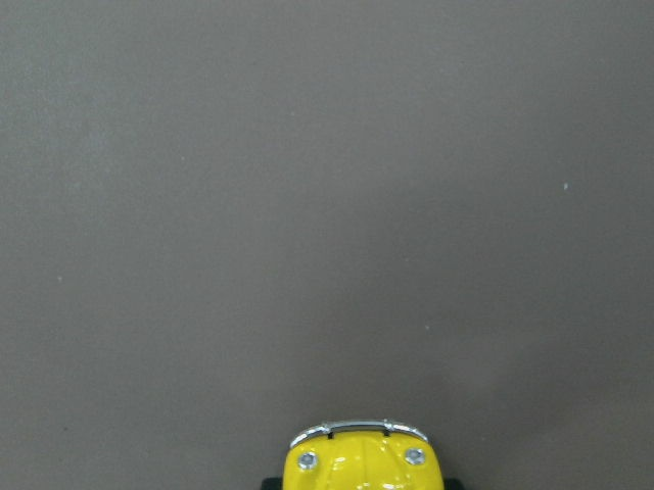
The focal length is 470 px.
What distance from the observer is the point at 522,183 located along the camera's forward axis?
0.574 ft

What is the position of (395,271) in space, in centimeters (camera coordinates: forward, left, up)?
(16.9, -2.5, -0.9)

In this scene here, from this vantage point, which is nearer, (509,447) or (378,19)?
(509,447)

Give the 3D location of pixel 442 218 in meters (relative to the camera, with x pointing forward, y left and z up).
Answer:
(0.172, -0.042, 0.010)

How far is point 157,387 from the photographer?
0.529 ft

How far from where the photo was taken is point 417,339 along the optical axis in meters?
0.166

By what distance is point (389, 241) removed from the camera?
171mm

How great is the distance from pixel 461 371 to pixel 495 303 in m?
0.027

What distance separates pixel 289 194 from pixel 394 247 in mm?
43

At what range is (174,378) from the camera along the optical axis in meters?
0.162

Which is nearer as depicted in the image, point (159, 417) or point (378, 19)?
point (159, 417)

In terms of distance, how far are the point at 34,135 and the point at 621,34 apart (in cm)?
22.7

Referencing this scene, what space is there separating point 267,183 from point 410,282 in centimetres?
6.3

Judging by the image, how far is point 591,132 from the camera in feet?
0.585

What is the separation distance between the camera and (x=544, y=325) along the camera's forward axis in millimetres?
167

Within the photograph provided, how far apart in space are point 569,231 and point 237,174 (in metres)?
0.123

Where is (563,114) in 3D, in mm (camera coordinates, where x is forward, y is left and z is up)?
(179, -89, 50)

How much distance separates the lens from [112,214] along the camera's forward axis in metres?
0.170

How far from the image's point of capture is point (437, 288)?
16.9 centimetres

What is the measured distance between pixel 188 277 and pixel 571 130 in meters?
0.151
